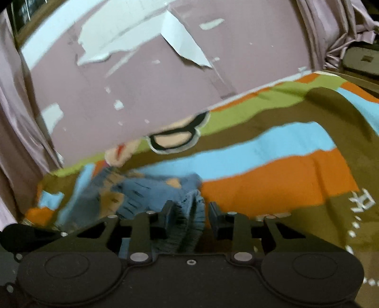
(1) How much distance separates the camera from the bedspread seen at (272, 171)?
Solution: 202 mm
(2) Report the depth value at pixel (127, 75).
Solution: 424 mm
(3) What depth would a depth sensor at the camera report for pixel (48, 202)?
Solution: 412 mm
(4) how far between the bedspread seen at (272, 171) and pixel (237, 30)
Solution: 396 mm
(5) Based on this photo, what's the distance between pixel (178, 88) and pixel (127, 75)?
Solution: 152 mm
(6) How far does the camera sit from pixel (300, 39)?
Solution: 358 mm
(7) How far back from the lens is pixel (237, 30)?
Solution: 362 mm
(8) Can you tell how far pixel (147, 132) is from the camera?
Solution: 520 mm
